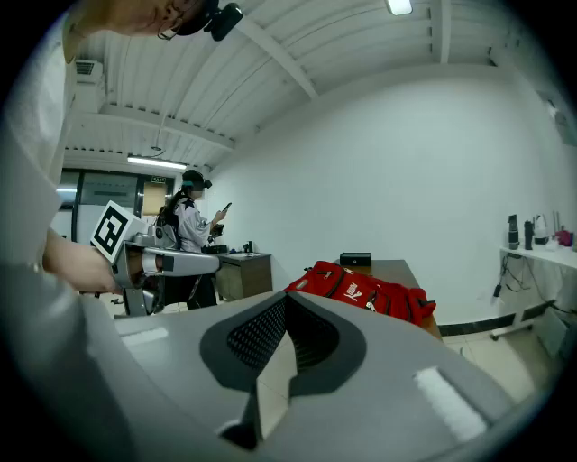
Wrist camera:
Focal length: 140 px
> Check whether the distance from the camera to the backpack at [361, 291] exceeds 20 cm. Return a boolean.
True
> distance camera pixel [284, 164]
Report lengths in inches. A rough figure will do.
Depth: 67 in.
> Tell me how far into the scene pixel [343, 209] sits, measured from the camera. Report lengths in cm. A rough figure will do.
Estimated at 124 cm.
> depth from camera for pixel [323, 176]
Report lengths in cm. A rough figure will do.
I'd say 137 cm.
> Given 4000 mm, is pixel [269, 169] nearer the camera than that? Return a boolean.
True
